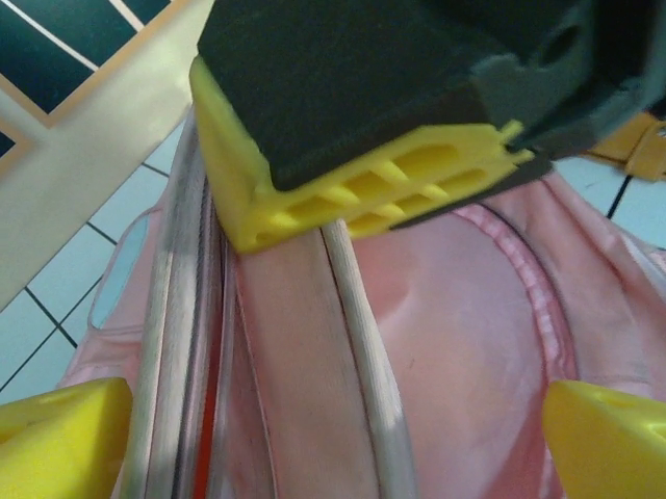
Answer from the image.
Which one's nearer, point (x=399, y=40) or point (x=660, y=135)? Reply in plain English.

Comparing point (x=399, y=40) with point (x=660, y=135), the nearer to the camera is point (x=399, y=40).

farther from camera: point (x=650, y=369) or point (x=274, y=429)? Reply in plain English.

Between point (x=650, y=369) and point (x=274, y=429), the one lying at greater depth is point (x=650, y=369).

From this vantage point, how far off is point (x=443, y=406)? Round it. Reply in plain English.

Point (x=443, y=406) appears at a camera distance of 21 centimetres.

From where the camera sits, does point (x=325, y=229) lie nearer than point (x=73, y=259)? (yes/no)

Yes.

Judging from the image, how far is point (x=650, y=369) from point (x=443, y=406)? Round it. Reply in plain English.

The distance of point (x=650, y=369) from point (x=443, y=406) is about 10 centimetres.

